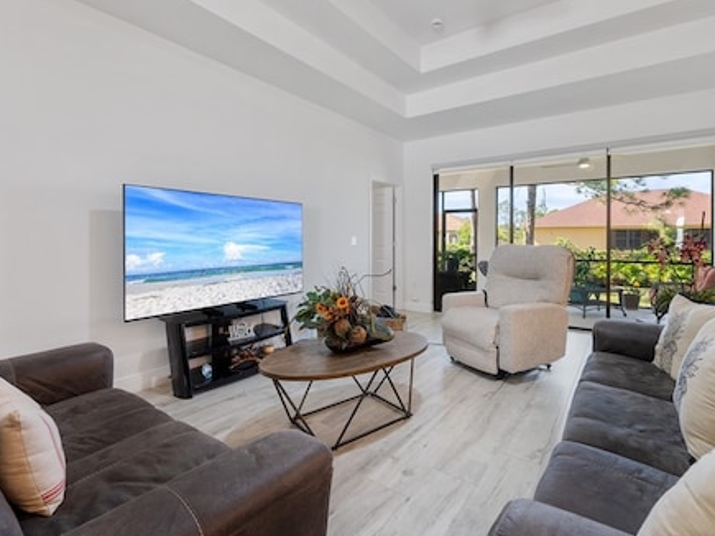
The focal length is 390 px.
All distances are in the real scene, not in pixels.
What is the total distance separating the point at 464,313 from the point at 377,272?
2.52m

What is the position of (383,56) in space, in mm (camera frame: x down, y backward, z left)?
(-2126, -3751, -277)

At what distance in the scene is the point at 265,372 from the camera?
6.79 feet

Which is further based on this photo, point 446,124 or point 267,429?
point 446,124

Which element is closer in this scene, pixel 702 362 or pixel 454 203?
pixel 702 362

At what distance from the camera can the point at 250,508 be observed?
932mm

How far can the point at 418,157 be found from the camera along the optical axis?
5804 millimetres

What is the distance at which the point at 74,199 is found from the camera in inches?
105

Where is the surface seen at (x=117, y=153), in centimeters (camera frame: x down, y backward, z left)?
(-83, -285, 171)

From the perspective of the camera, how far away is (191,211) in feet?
9.87

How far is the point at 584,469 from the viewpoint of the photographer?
1.20 meters

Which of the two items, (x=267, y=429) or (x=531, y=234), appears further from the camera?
(x=531, y=234)

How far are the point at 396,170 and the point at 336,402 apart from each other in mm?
3969

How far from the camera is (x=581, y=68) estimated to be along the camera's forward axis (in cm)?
350

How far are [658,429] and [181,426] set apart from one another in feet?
5.85

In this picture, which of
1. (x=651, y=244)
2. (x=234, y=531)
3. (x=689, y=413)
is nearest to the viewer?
(x=234, y=531)

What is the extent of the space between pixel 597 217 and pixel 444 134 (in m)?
2.33

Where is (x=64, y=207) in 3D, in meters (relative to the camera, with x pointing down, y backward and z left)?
(-0.41, -2.64, 1.90)

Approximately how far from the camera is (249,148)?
3682 mm

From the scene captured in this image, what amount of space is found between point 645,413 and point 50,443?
2.00m

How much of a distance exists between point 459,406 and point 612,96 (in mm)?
3606

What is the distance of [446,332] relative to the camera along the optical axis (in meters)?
3.46

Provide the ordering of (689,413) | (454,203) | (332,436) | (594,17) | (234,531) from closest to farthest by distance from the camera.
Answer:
1. (234,531)
2. (689,413)
3. (332,436)
4. (594,17)
5. (454,203)
